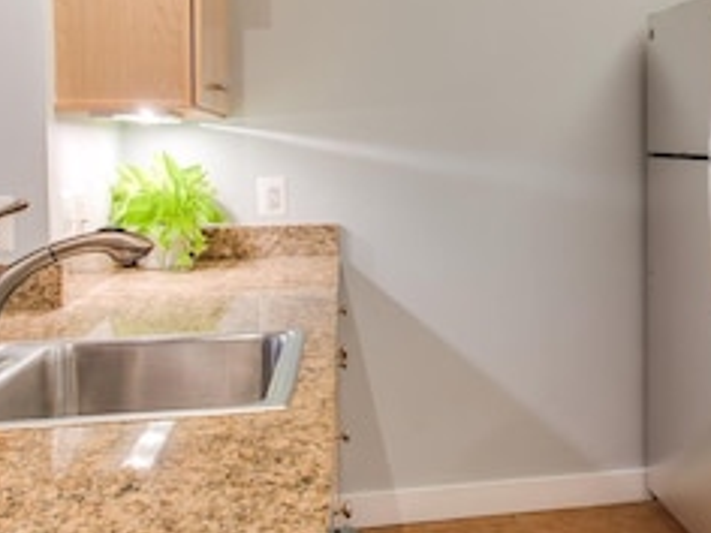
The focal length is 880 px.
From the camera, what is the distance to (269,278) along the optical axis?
246 centimetres

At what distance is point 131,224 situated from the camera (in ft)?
8.65

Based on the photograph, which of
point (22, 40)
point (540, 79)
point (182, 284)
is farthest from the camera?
point (540, 79)

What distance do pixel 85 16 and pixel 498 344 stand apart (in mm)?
1616

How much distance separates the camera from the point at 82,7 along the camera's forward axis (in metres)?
2.12

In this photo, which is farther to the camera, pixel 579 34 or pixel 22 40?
pixel 579 34

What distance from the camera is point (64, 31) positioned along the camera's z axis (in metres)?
2.14

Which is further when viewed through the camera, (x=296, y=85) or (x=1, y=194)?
(x=296, y=85)

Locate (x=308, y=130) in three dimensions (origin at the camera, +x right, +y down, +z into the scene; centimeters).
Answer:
(-14, -44, 288)

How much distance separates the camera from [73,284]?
242 centimetres

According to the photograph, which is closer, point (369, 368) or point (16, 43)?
point (16, 43)

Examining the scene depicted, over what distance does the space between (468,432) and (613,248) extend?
0.78 m

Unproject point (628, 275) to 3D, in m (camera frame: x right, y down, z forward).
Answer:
(0.93, 0.04, 2.94)

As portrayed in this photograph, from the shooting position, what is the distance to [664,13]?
2545 mm

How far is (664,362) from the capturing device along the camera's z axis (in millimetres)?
2743

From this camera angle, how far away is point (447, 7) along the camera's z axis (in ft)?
9.27

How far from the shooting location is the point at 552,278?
9.66ft

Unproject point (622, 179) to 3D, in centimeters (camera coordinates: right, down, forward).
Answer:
(91, -29, 290)

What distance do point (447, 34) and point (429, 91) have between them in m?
0.20

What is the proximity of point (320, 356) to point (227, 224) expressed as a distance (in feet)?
4.67

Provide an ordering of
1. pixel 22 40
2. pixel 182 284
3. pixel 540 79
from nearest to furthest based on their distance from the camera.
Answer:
pixel 22 40
pixel 182 284
pixel 540 79

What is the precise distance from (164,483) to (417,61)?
208 centimetres

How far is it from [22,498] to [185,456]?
0.53 ft
